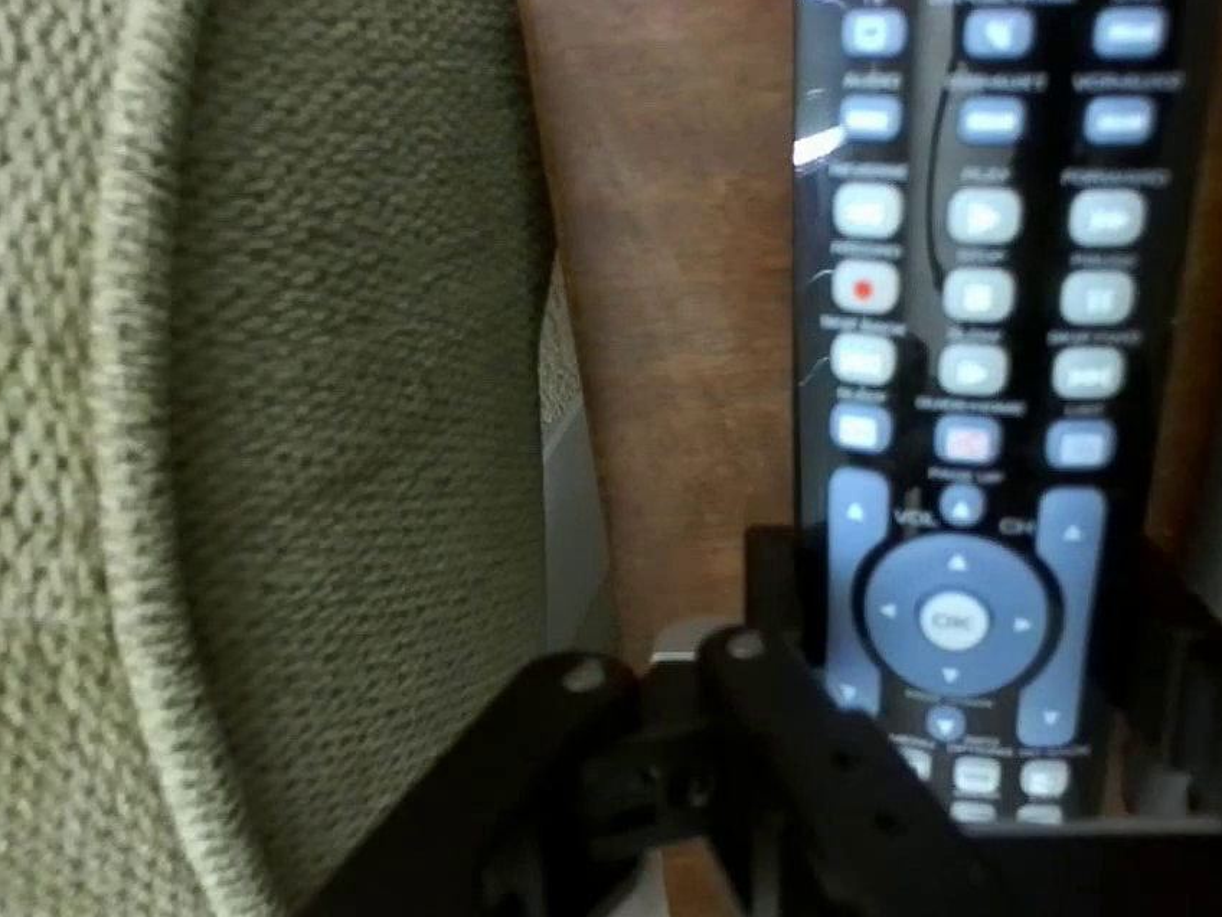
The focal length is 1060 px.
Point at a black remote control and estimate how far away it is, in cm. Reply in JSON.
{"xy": [1008, 45], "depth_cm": 11.9}
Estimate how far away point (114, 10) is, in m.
0.14
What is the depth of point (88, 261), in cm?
13.0
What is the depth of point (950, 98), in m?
0.12
